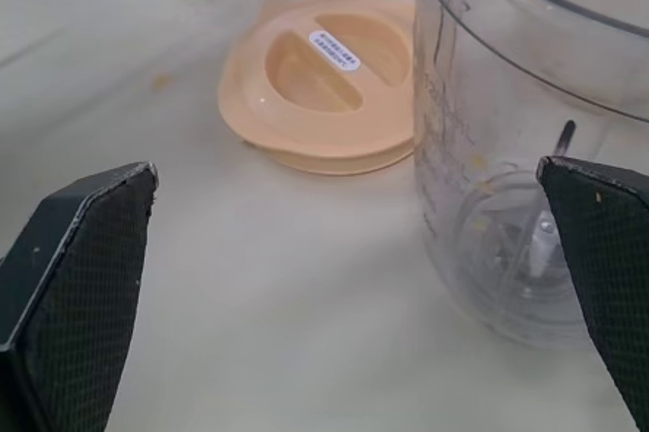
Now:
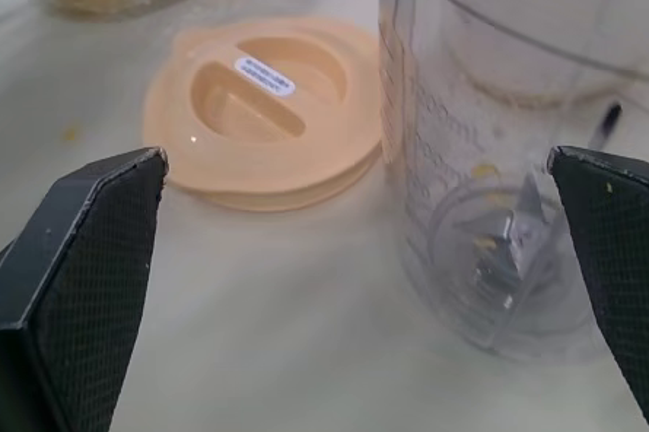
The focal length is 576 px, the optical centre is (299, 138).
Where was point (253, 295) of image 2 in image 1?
[293, 244]
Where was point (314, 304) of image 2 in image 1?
[345, 260]
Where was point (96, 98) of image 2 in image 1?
[186, 52]
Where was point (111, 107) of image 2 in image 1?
[197, 62]
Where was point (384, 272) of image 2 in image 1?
[413, 243]
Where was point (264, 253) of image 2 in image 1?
[309, 209]
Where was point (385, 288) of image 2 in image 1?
[412, 257]
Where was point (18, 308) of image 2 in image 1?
on the gripper
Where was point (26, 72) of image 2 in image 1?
[130, 21]
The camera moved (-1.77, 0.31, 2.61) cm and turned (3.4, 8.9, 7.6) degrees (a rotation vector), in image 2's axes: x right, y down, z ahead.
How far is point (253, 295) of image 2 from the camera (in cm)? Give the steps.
Same point in image 1: (293, 244)
Lens distortion: small
With the camera's turn undone = (293, 244) rotated by (-3.4, -8.9, -7.6) degrees = (219, 287)
Parallax in x = 219 − 253 = -34 px
Pixels from centre = 219 − 299 = -80 px
Depth = (focal length × move right − pixels from centre × move ahead) ÷ parallax = (576 × (-1.77) − (-80) × 2.61) ÷ (-34) = (-1019.52 − (-208.8)) ÷ (-34) = -810.72 ÷ (-34) = 23.8 cm
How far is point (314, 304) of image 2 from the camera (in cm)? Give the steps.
Same point in image 1: (345, 260)
Lens distortion: small
With the camera's turn undone = (345, 260) rotated by (-3.4, -8.9, -7.6) degrees = (274, 294)
Parallax in x = 274 − 314 = -40 px
Pixels from centre = 274 − 299 = -25 px
Depth = (focal length × move right − pixels from centre × move ahead) ÷ parallax = (576 × (-1.77) − (-25) × 2.61) ÷ (-40) = (-1019.52 − (-65.25)) ÷ (-40) = -954.27 ÷ (-40) = 23.9 cm
